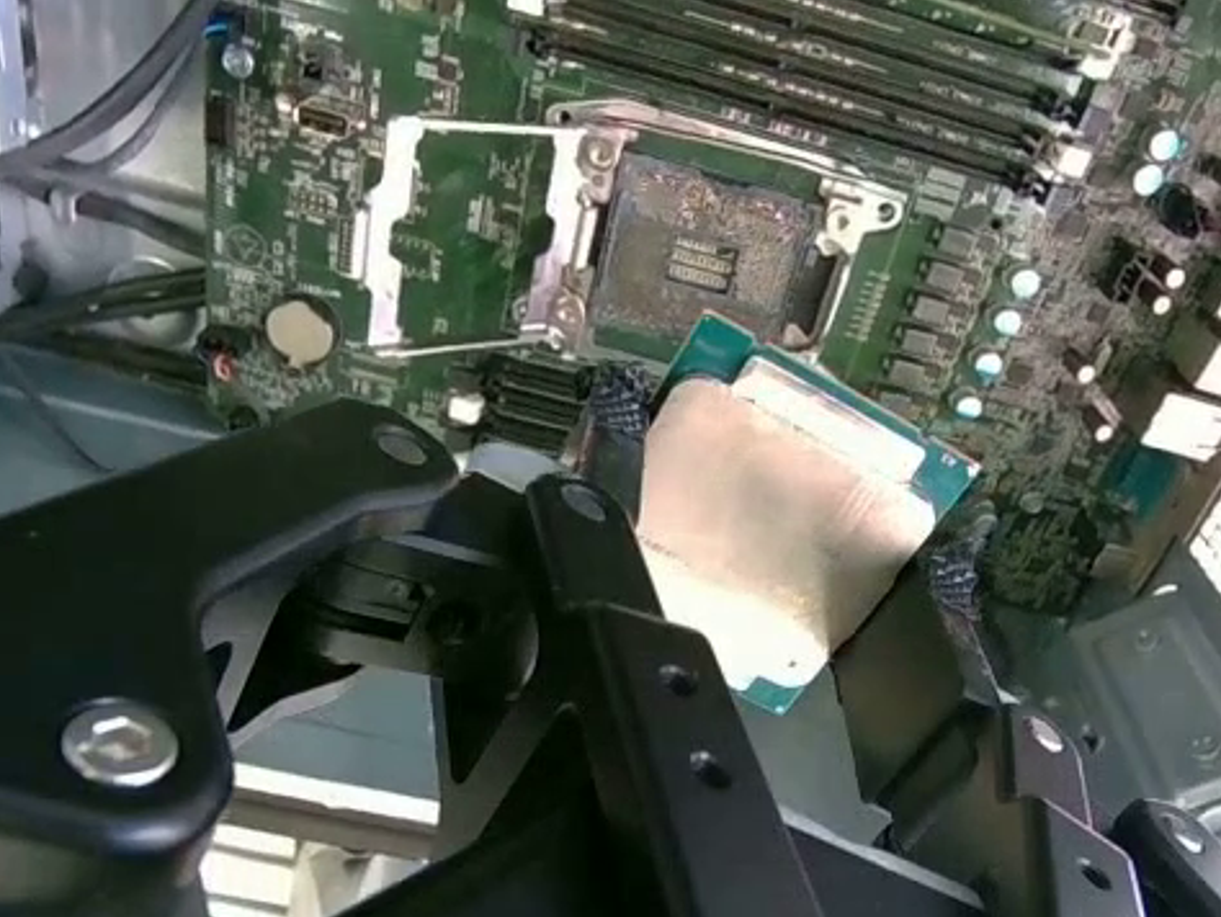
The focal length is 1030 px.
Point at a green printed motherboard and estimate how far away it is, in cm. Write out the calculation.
Location: (956, 186)
Opposite edges: (209, 293), (1209, 293)
Span in the image = 1209 - 209 = 1000 px
Physical span ~ 29.9 cm
Distance = focal length * physical span / span in the image = 1030 * 29.9 / 1000 = 30.8 cm
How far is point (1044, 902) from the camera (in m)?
0.087
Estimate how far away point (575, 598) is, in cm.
9.4
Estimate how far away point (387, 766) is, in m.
0.227
